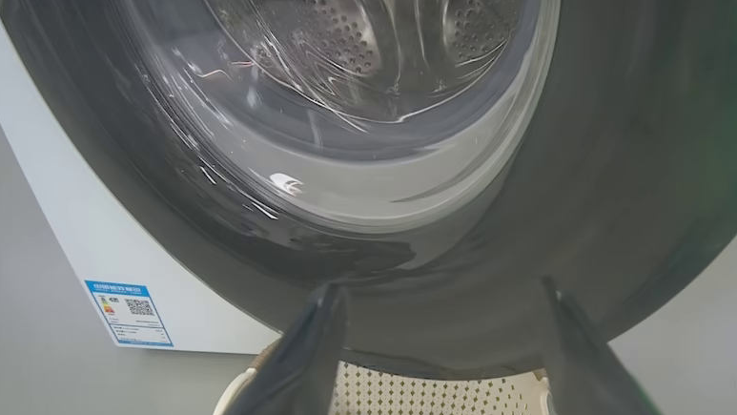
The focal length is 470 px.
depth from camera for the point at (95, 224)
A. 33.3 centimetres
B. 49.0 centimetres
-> B
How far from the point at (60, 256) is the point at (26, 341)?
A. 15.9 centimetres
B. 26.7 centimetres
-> A
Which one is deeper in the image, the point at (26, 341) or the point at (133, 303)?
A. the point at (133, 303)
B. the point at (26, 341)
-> B
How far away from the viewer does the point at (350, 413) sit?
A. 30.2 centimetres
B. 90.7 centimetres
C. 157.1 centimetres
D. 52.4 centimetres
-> D
